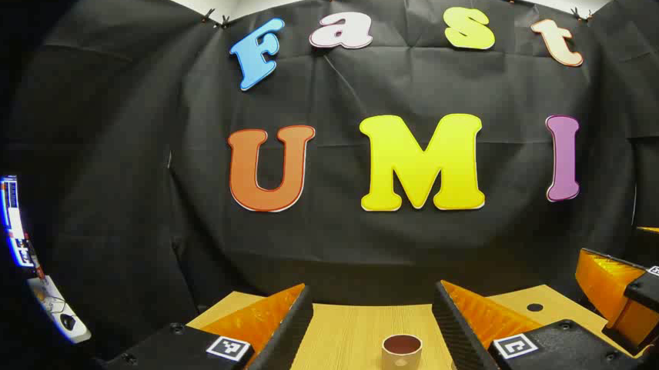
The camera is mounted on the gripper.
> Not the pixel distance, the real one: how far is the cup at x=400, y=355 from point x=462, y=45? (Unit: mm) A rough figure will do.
954 mm
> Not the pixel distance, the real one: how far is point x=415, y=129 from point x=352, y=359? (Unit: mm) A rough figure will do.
679 mm
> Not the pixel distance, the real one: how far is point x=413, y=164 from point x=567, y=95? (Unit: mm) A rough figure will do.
597 mm
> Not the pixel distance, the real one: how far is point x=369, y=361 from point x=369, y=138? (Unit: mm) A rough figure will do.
638 mm
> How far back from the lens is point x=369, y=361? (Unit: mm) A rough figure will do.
388 mm
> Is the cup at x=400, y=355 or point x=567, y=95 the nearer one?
the cup at x=400, y=355
